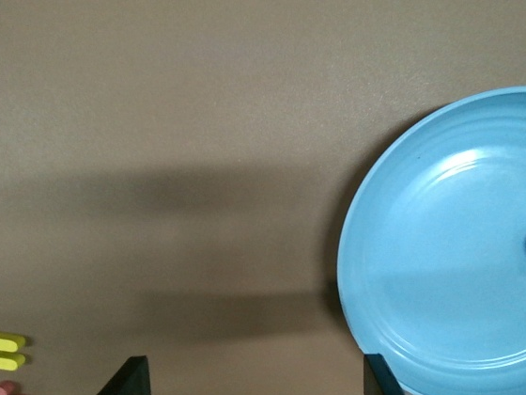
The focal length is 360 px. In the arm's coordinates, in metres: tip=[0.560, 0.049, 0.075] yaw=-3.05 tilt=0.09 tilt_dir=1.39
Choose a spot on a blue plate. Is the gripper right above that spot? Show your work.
Blue plate: at (446, 293)
Going straight down, the gripper lands at: (266, 292)
Gap right in the image ≈ 0.118 m
Gap up in the image ≈ 0.000 m
Image right, in the arm's axes = (cos(yaw), sin(yaw)) = (cos(-3.05), sin(-3.05)) = (-0.996, -0.091)
Image up, in the arm's axes = (-sin(yaw), cos(yaw)) = (0.091, -0.996)
Move = gap right · image right + gap up · image up = 0.118 · (-0.996, -0.091) + 0.000 · (0.091, -0.996) = (-0.118, -0.011) m
Goal = tip + move = (0.560, 0.049) + (-0.118, -0.011) = (0.442, 0.038) m
Distance to move = √((-0.118)² + (-0.011)²) = 0.119 m
Lined up (within 0.02 m)? 0.119 ≥ 0.02, so no
